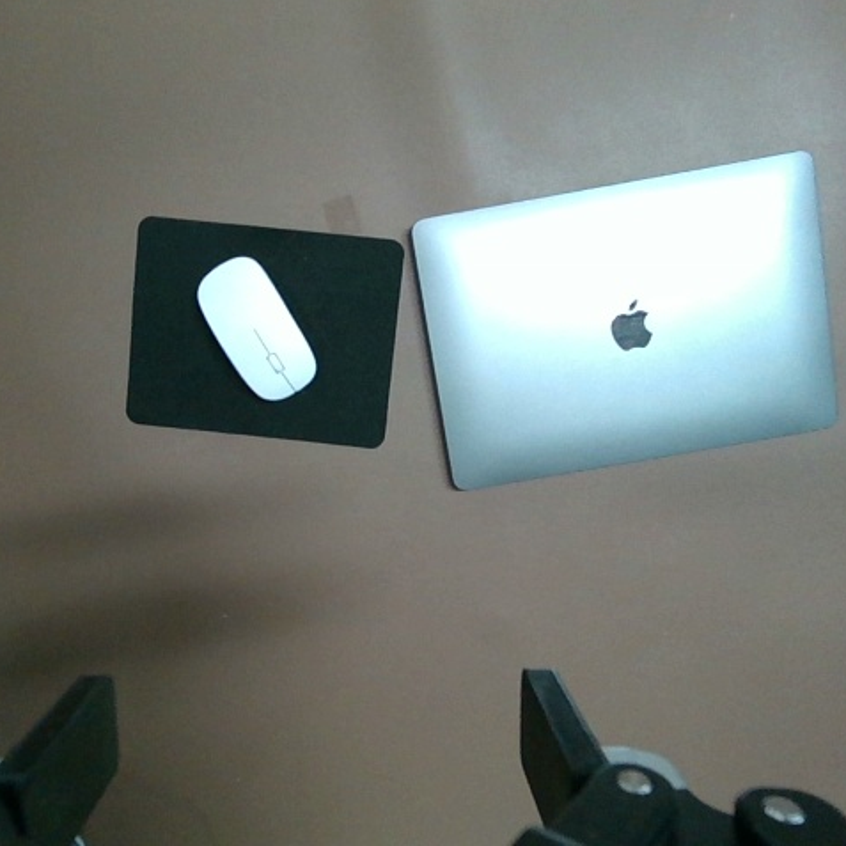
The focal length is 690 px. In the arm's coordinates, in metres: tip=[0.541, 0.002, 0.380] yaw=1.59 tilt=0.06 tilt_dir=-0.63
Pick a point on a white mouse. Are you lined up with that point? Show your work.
White mouse: at (259, 336)
Where the gripper would land: (370, 441)
Gap right in the picture ≈ -0.080 m
Gap up in the picture ≈ 0.084 m
Picture right, in the arm's axes = (cos(yaw), sin(yaw)) = (cos(1.59), sin(1.59)) = (-0.019, 1.000)
Picture up, in the arm's axes = (-sin(yaw), cos(yaw)) = (-1.000, -0.019)
Move = gap right × picture right + gap up × picture up = -0.080 × (-0.019, 1.000) + 0.084 × (-1.000, -0.019) = (-0.082, -0.082) m
Goal = tip + move = (0.541, 0.002) + (-0.082, -0.082) = (0.459, -0.080) m
Length of the move = √((-0.082)² + (-0.082)²) = 0.116 m
Lined up (within 0.02 m)? 0.116 ≥ 0.02, so no
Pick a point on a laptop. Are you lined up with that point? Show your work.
Laptop: at (634, 321)
Where the gripper would land: (370, 441)
Gap right in the picture ≈ 0.202 m
Gap up in the picture ≈ 0.090 m
Picture right, in the arm's axes = (cos(yaw), sin(yaw)) = (cos(1.59), sin(1.59)) = (-0.019, 1.000)
Picture up, in the arm's axes = (-sin(yaw), cos(yaw)) = (-1.000, -0.019)
Move = gap right × picture right + gap up × picture up = 0.202 × (-0.019, 1.000) + 0.090 × (-1.000, -0.019) = (-0.094, 0.200) m
Goal = tip + move = (0.541, 0.002) + (-0.094, 0.200) = (0.447, 0.202) m
Length of the move = √((-0.094)² + 0.200²) = 0.221 m
Lined up (within 0.02 m)? 0.221 ≥ 0.02, so no
